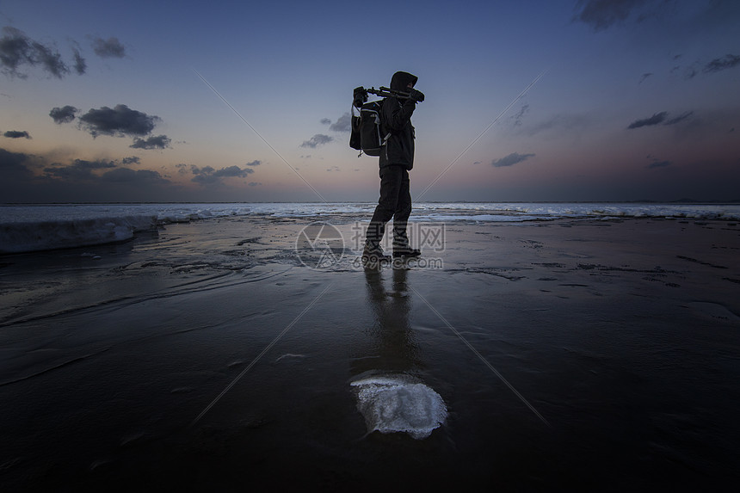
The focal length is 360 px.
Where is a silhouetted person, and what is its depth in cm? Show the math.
Location: (395, 172)
Edge pixels: (386, 258), (405, 72)
Span in pixels = √((405 - 386)² + (258 - 72)²) = 187 px
True span ≈ 169.7 cm
Depth = focal length × true span / span in pixels = 360 × 169.7 / 187 = 326.7 cm
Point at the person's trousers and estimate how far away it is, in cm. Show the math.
Location: (391, 207)
Edge pixels: (393, 247), (397, 165)
Span in pixels = √((397 - 393)² + (247 - 165)²) = 82 px
True span ≈ 74.7 cm
Depth = focal length × true span / span in pixels = 360 × 74.7 / 82 = 328.0 cm
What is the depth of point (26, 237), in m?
3.531
